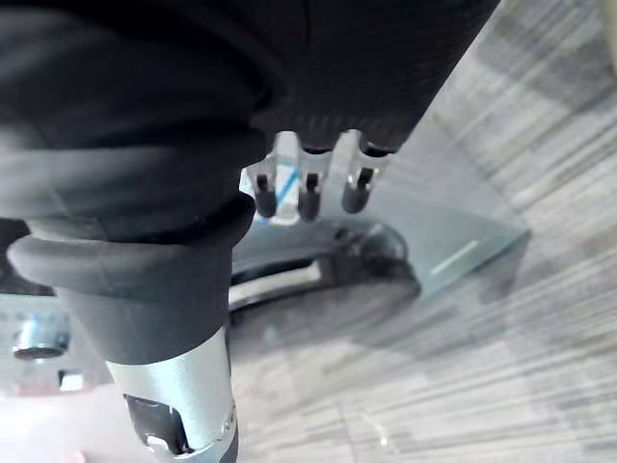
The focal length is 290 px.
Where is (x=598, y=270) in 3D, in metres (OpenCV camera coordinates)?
(0.483, 0.045, 0.465)

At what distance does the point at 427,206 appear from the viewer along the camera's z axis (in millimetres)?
401

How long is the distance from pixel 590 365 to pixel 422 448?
1.389ft

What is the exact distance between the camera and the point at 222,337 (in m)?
0.10

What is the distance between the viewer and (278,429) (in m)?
1.26

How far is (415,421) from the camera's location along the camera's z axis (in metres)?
0.73

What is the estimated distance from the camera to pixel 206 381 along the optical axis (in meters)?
0.11

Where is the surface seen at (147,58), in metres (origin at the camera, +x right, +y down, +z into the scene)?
(-0.022, -0.026, 0.041)

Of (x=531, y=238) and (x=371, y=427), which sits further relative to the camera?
(x=371, y=427)

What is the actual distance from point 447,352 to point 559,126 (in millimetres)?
495

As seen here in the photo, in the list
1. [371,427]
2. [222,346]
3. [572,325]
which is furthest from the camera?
[371,427]

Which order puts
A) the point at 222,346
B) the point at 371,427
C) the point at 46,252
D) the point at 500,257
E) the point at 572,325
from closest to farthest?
the point at 46,252, the point at 222,346, the point at 572,325, the point at 500,257, the point at 371,427

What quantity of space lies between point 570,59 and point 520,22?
0.424 feet

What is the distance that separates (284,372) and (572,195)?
3.608ft

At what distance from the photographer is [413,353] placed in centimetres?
73.6

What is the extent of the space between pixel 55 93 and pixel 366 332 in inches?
35.36

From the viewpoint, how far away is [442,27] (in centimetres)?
6.1

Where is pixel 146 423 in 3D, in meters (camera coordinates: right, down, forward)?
(-0.057, 0.066, 0.107)

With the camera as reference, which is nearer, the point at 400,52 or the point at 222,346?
the point at 400,52

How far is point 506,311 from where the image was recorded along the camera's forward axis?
1.884 feet

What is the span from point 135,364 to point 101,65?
0.07 meters

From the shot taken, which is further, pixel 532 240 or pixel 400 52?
pixel 532 240

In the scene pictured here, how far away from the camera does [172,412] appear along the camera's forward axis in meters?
0.10
